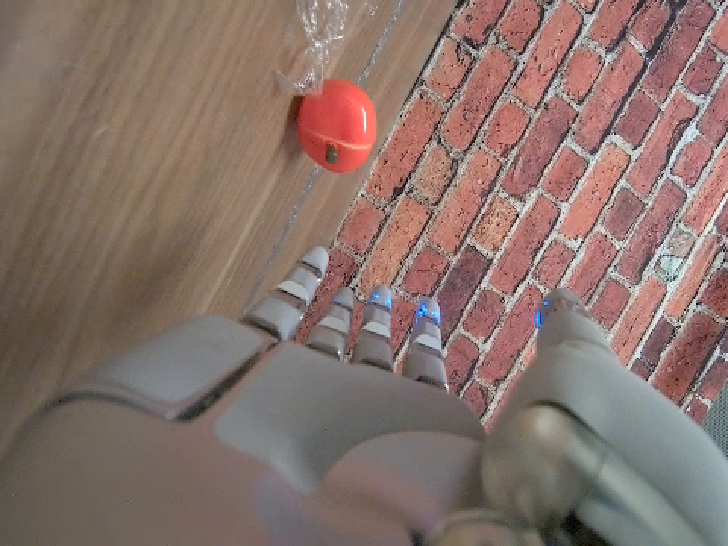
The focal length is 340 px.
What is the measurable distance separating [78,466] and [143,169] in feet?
0.44

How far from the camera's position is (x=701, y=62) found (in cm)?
56.8

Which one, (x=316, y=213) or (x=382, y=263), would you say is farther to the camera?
(x=382, y=263)

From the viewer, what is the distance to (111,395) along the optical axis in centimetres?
6.1

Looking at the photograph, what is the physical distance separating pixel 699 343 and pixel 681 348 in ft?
0.10

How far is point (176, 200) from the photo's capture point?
185 mm

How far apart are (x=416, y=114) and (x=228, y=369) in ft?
1.98

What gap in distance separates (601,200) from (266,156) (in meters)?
0.62

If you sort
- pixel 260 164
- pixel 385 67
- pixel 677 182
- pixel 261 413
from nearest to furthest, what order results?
1. pixel 261 413
2. pixel 260 164
3. pixel 385 67
4. pixel 677 182

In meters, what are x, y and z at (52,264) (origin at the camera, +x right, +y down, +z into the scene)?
(-0.113, -0.002, 0.141)

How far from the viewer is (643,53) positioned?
1.873ft

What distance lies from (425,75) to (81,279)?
58.7 cm

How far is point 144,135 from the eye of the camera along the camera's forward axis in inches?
5.81

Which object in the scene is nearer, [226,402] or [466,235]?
[226,402]

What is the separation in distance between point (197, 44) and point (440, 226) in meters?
0.50

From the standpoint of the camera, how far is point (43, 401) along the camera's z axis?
0.17m

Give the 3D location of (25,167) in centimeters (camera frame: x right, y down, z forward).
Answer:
(-9.9, -2.9, 11.5)

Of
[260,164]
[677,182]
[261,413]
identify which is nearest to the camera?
[261,413]

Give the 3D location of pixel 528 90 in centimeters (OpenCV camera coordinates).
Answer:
(29.8, -30.4, 58.3)

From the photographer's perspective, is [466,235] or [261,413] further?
[466,235]

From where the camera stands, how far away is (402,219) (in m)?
0.61

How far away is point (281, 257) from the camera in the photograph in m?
0.39

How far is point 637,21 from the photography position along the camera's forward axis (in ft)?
1.87
